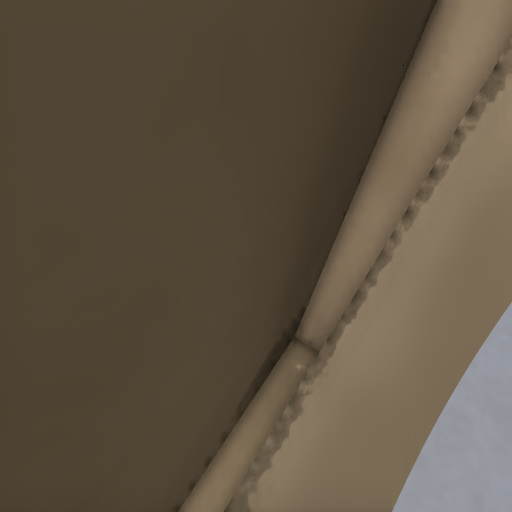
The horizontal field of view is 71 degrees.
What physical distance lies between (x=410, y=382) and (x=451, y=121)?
723mm

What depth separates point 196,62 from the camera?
166 millimetres

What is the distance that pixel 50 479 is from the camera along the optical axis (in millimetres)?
258

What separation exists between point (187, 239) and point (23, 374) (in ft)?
0.393

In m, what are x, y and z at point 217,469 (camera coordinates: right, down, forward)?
(-0.129, 0.713, 1.207)

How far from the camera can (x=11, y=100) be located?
10.7 centimetres

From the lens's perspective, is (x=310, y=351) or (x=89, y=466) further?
(x=310, y=351)

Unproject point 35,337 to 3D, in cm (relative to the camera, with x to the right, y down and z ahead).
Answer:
(-10.3, 3.8, 16.9)

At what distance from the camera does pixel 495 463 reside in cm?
129.3

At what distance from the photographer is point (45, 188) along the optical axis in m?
0.132

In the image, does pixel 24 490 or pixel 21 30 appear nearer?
pixel 21 30

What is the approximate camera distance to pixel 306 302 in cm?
119.5

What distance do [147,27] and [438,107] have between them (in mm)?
624

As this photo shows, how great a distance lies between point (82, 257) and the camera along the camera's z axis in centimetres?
16.8

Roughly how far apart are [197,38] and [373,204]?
2.417ft

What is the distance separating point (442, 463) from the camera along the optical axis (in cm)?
127.8

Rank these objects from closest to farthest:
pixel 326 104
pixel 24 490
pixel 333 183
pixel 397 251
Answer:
pixel 397 251 → pixel 24 490 → pixel 326 104 → pixel 333 183

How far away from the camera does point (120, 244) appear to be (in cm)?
18.7

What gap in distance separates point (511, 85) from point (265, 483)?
0.115 meters

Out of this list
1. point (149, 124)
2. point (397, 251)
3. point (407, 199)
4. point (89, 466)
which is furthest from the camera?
point (407, 199)

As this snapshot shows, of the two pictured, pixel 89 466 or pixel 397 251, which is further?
pixel 89 466

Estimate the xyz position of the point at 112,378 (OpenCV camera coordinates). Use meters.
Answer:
(-0.103, 0.088, 0.259)

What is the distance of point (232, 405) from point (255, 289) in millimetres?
554
